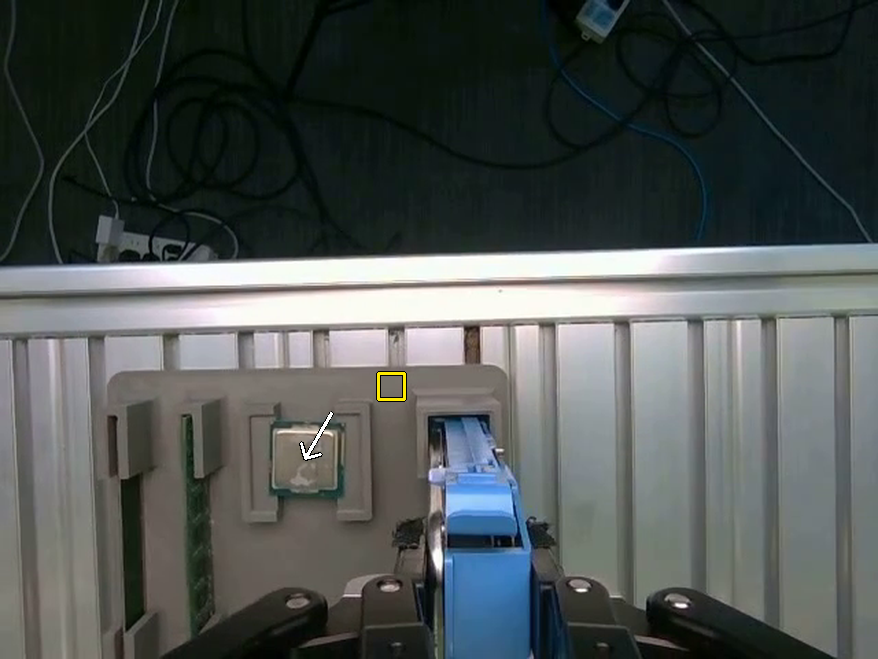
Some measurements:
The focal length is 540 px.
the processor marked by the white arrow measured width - 3 centimetres
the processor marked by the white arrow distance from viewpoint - 27 centimetres
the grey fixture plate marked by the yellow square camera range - 28 centimetres
